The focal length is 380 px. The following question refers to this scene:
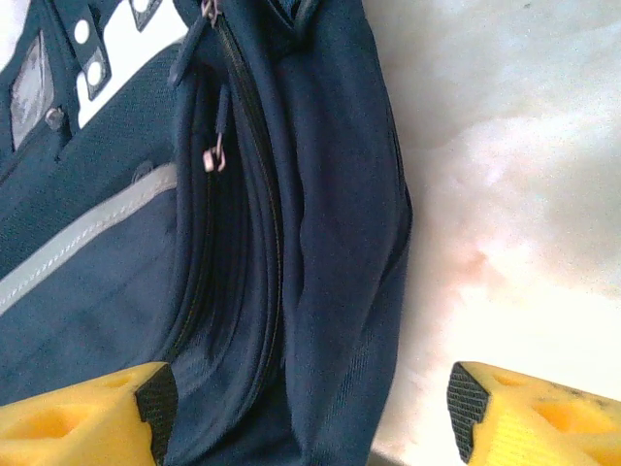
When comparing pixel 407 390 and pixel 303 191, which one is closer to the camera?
pixel 303 191

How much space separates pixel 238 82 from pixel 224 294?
8.3cm

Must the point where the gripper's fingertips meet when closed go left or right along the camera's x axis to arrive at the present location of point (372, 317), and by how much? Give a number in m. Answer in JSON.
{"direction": "right", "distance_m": 0.023}

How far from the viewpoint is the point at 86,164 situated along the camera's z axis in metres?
0.207

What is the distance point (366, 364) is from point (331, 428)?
0.027 m

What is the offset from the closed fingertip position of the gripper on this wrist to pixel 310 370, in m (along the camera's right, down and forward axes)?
(-0.001, 0.009, 0.035)

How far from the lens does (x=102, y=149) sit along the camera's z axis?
0.201m

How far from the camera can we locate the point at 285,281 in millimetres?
135

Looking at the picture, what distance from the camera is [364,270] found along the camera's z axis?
0.133m

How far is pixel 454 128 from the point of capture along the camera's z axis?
13.9 centimetres

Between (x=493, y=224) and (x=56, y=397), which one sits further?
(x=493, y=224)

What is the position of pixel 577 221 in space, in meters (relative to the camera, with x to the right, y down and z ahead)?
(0.082, -0.005, 0.117)

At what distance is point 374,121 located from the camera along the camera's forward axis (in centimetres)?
13.2

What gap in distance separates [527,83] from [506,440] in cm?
10.8

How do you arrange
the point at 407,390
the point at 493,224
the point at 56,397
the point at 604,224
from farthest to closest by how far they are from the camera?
the point at 407,390 > the point at 493,224 > the point at 604,224 > the point at 56,397

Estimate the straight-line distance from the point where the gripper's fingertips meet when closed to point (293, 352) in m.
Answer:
0.038

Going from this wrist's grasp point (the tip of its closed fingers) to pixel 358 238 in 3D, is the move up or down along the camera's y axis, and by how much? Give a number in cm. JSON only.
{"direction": "up", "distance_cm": 3.5}

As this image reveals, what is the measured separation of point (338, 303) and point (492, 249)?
0.058 m

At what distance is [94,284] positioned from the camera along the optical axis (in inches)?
7.93

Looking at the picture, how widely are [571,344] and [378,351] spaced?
0.207 feet

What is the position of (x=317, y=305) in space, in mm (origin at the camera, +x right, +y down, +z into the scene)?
(2, 23, 129)

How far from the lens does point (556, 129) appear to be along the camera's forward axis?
4.65 inches

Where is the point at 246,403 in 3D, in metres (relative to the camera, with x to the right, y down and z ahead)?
(-0.026, 0.067, 0.153)

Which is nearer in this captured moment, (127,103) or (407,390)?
(407,390)

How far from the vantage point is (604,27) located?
10.8cm

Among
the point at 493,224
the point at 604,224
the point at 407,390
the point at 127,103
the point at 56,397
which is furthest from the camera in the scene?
the point at 127,103

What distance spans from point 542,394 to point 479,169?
0.276 feet
